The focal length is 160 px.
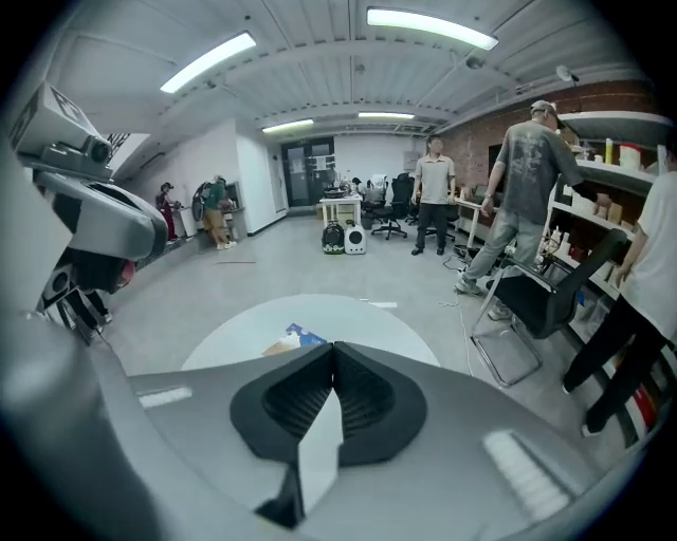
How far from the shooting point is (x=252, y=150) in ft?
9.62

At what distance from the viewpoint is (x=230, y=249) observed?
265.7cm

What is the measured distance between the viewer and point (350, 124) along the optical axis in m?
3.11

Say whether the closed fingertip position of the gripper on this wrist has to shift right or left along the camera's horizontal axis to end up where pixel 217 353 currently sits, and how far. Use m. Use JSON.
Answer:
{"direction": "left", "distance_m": 0.242}

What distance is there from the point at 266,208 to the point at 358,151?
306.3 cm

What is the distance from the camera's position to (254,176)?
3.18 meters

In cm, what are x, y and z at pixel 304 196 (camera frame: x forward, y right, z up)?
(492.9, -107.5, 230.4)

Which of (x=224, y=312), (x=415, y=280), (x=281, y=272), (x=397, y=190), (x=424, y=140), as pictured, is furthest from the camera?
(x=424, y=140)

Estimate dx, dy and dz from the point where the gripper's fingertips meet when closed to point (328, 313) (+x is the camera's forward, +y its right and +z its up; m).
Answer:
(0.262, -0.013, -0.058)

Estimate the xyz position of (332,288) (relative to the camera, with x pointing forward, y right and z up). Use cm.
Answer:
(150.1, -4.1, -21.5)

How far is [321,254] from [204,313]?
1.55 m

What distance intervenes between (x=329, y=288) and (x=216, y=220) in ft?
8.26

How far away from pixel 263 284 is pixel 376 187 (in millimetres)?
3092

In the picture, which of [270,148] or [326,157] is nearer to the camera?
[270,148]

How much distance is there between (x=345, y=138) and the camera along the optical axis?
3.92 meters

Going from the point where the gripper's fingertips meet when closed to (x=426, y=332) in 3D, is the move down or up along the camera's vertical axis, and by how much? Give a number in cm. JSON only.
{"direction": "down", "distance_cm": 40.7}

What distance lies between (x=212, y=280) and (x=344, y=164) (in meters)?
4.46

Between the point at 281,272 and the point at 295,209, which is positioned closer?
the point at 281,272

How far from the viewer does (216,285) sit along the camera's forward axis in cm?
161.1

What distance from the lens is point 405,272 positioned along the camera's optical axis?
1.69 meters

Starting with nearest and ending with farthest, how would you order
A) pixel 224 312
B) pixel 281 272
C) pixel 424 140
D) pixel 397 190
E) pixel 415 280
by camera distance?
pixel 224 312 < pixel 415 280 < pixel 281 272 < pixel 397 190 < pixel 424 140

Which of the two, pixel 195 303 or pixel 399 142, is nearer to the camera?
pixel 195 303

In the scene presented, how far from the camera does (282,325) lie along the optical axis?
337 millimetres

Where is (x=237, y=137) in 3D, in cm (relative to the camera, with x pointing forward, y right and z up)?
(238.9, -200.3, 259.3)

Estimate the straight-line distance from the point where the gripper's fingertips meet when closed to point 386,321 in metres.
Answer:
0.26

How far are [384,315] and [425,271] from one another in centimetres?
159.6

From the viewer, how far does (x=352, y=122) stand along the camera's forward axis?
303.6cm
